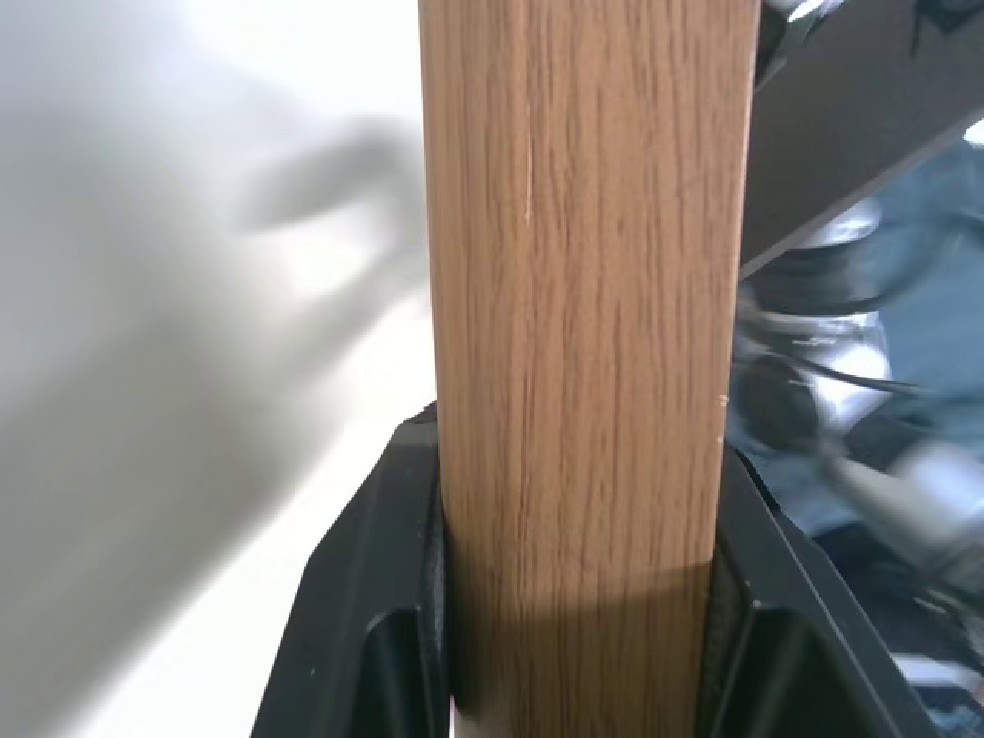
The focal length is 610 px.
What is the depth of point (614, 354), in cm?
5.8
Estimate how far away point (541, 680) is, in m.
0.063
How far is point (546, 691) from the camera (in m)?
0.063
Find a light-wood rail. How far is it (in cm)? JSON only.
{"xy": [585, 352], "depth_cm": 5.7}
